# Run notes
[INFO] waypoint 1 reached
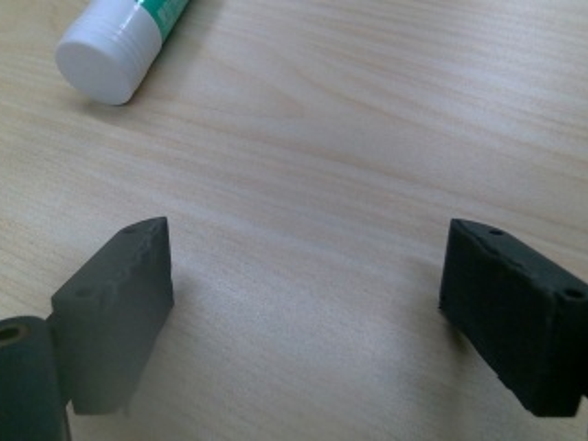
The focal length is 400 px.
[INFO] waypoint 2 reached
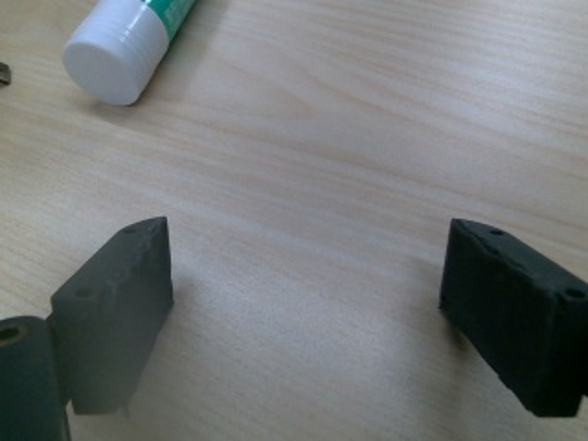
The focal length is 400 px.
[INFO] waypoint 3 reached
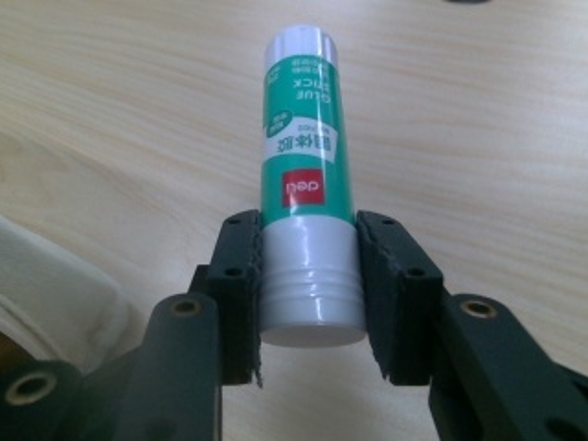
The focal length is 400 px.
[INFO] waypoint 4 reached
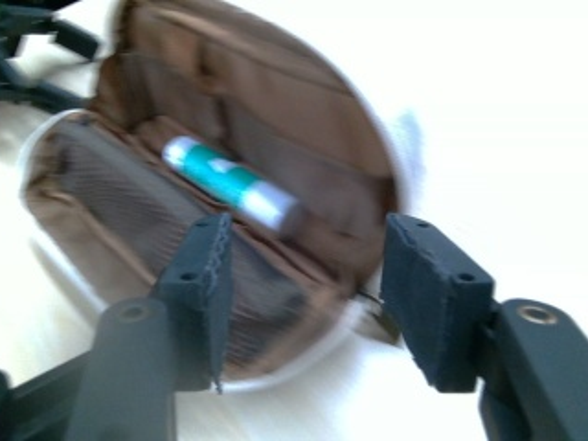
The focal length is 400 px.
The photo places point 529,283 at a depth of 0.208 m.
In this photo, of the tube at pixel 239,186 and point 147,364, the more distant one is the tube at pixel 239,186.
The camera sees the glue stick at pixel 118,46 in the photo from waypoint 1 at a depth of 0.122 m.
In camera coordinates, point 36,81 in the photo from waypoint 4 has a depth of 0.293 m.
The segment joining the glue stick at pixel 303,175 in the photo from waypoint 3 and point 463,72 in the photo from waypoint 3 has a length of 0.193 m.
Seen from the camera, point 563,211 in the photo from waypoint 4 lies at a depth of 0.233 m.
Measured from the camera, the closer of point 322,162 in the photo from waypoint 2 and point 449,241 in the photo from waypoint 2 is point 449,241 in the photo from waypoint 2.
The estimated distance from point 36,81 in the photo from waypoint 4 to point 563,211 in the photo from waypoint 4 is 0.369 m.
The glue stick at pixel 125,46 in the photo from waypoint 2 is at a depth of 0.121 m.
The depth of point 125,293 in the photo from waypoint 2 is 0.067 m.
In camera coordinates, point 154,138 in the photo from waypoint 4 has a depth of 0.256 m.
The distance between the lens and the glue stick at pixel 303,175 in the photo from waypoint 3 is 0.088 m.
